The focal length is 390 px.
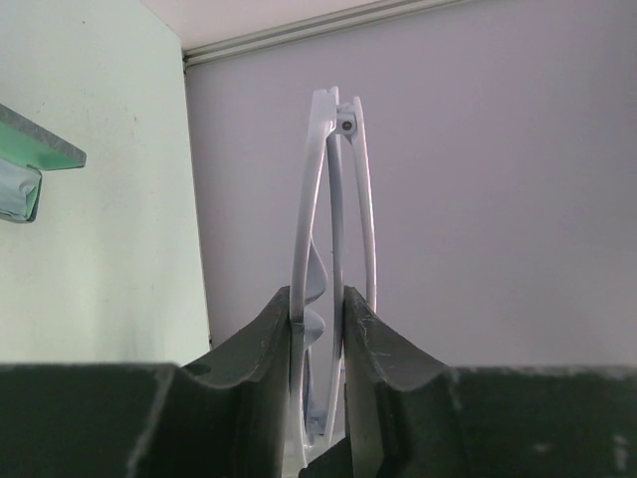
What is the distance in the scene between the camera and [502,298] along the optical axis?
76.4 cm

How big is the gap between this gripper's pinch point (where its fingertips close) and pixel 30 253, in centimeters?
44.9

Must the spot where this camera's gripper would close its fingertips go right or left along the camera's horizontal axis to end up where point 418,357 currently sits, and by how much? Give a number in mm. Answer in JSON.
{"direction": "right", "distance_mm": 22}

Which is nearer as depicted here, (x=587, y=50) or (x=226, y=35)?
(x=587, y=50)

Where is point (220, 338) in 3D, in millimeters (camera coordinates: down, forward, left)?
(219, 885, 231)

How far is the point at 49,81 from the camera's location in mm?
501

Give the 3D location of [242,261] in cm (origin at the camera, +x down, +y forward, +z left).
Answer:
(4.4, 88.0, 18.0)

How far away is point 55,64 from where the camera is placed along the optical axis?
1.684 ft

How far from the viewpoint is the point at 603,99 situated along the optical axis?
738mm

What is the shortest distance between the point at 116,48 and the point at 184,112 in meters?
0.199

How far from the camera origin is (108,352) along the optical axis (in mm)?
543

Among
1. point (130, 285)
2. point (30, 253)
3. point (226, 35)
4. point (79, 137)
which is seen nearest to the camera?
point (30, 253)

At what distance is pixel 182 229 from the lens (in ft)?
2.513

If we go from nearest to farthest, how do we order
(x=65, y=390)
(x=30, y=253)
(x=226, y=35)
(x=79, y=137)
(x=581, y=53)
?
(x=65, y=390) < (x=30, y=253) < (x=79, y=137) < (x=581, y=53) < (x=226, y=35)

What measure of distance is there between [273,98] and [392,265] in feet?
1.508

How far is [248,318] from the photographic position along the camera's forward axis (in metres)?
0.874

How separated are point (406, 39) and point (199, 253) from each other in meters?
0.632

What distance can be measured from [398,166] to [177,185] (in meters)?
0.452

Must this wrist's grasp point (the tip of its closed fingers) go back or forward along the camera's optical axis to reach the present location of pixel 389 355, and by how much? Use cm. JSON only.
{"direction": "back", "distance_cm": 6.6}

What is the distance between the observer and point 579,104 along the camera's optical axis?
29.39 inches

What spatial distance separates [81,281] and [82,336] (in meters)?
0.072

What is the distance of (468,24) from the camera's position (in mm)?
796

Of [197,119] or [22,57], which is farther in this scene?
[197,119]

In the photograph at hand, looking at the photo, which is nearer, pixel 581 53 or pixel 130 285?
pixel 130 285

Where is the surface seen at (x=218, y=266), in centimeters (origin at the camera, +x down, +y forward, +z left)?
(5.6, 89.1, 23.7)

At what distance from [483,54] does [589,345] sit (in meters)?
0.609

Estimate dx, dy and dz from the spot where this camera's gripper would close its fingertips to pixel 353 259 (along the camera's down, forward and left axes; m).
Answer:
(0.019, 0.671, -0.069)
